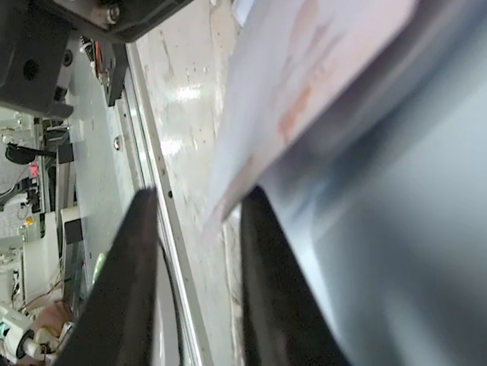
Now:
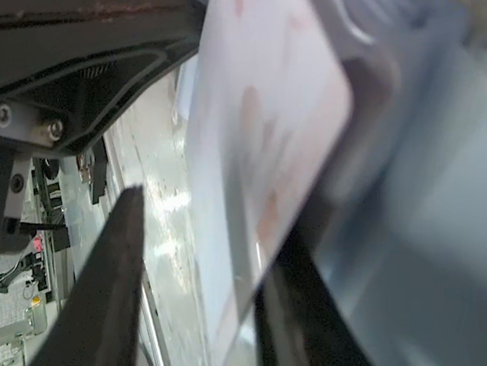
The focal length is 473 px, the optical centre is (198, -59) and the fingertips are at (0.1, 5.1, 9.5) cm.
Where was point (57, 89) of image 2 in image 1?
out of view
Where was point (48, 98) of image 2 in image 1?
out of view
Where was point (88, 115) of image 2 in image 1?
[147, 6]
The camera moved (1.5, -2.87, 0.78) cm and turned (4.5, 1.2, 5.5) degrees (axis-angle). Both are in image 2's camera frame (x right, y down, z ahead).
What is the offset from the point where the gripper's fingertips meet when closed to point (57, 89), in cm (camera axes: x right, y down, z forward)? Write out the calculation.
In image 1: out of view, so can't triangulate
Depth by eye ≈ 15.1 cm
Right of the camera ≈ -4.5 cm
Down from the camera ≈ 4.4 cm
From the fingertips = (right, down, depth) - fingertips = (-4.5, 4.4, 15.1) - (0.1, 5.1, 9.5) = (-4.6, -0.7, 5.6) cm
Would closing now pinch that exact spot? no
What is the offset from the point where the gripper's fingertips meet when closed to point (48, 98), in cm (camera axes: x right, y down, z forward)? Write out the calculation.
In image 1: out of view, so can't triangulate
Depth by eye ≈ 14.9 cm
Right of the camera ≈ -4.7 cm
Down from the camera ≈ 4.6 cm
From the fingertips = (right, down, depth) - fingertips = (-4.7, 4.6, 14.9) - (0.1, 5.1, 9.5) = (-4.8, -0.5, 5.4) cm
Would closing now pinch that exact spot? no
